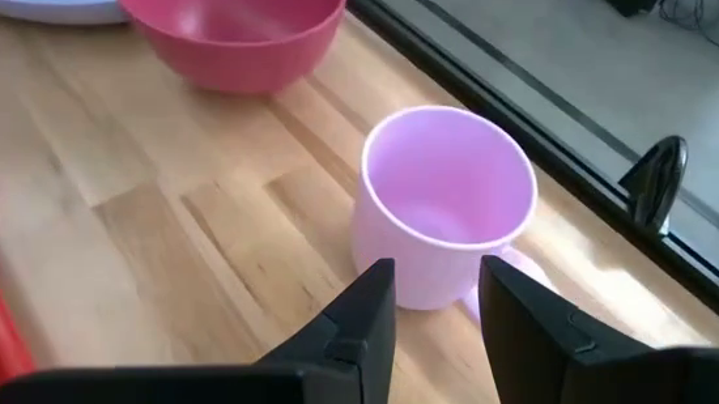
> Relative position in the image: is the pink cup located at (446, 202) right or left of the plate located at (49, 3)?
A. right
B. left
A
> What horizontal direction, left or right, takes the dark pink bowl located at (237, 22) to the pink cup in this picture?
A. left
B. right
B
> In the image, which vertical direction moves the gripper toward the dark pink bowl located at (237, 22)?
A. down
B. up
B
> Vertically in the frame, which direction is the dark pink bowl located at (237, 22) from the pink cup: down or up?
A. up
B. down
A
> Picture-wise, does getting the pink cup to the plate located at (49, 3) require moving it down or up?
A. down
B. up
B
